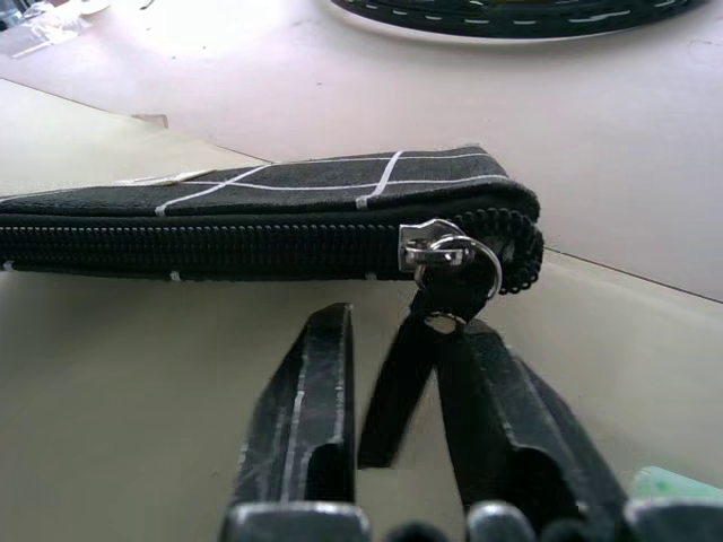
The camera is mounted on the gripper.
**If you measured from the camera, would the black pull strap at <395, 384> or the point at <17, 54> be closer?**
The black pull strap at <395, 384> sits closer.

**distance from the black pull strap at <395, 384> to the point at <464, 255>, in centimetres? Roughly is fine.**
Roughly 3 centimetres.

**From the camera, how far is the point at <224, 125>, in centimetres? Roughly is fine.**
I'd say 25 centimetres.

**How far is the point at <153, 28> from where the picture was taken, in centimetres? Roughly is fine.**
37 centimetres.

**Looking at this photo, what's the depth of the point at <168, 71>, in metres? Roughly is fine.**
It's about 0.31 metres away.

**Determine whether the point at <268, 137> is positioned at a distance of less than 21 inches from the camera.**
yes

